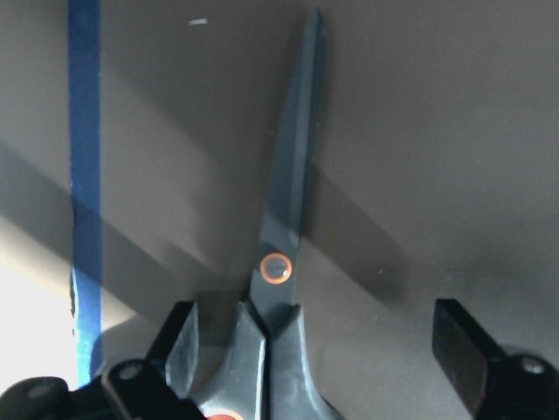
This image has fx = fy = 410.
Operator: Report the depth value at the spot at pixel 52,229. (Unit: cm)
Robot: Its depth is about 14.1cm.
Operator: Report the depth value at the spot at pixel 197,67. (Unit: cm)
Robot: Its depth is about 13.0cm.
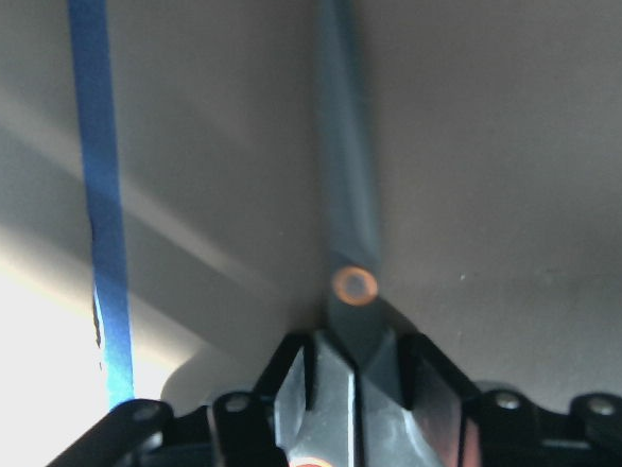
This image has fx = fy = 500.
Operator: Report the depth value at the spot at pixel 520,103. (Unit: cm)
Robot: Its depth is about 13.1cm.
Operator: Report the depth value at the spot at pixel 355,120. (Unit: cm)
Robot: Its depth is about 13.3cm.
